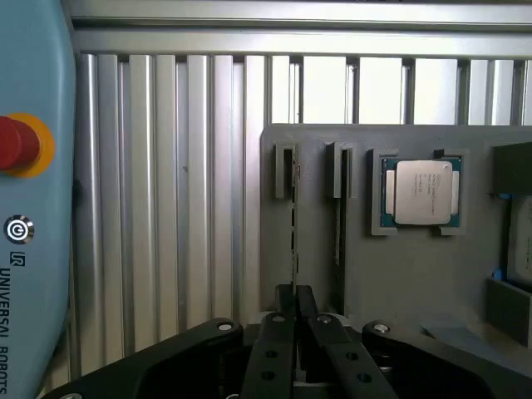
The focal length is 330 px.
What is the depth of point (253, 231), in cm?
23.3
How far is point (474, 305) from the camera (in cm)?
23.3
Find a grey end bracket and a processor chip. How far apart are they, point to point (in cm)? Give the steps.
Grey end bracket: pixel (376, 154), depth ≈ 21.4 cm
Processor chip: pixel (424, 182), depth ≈ 21.2 cm
Difference across the image ≈ 3.6 cm
Depth difference = 21.4 - 21.2 = 0.2 cm
Straight-line distance = √(difference across the image² + depth difference²) = √(3.6² + 0.2²) = 3.6 cm
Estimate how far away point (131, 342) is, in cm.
24.0
